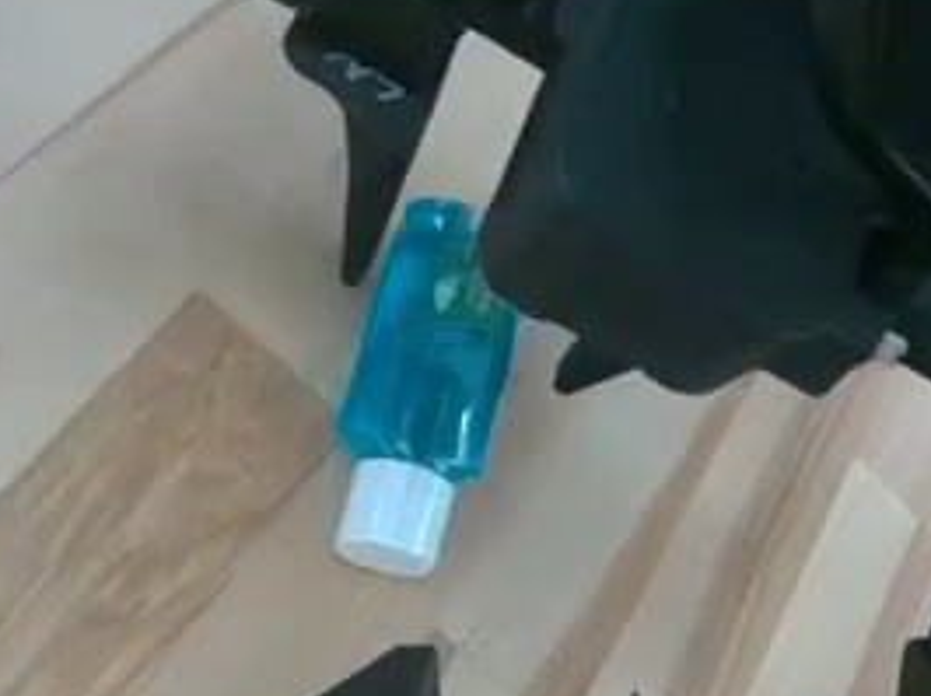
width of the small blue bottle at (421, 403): 3 cm
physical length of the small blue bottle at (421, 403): 9 cm
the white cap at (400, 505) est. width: 2 cm
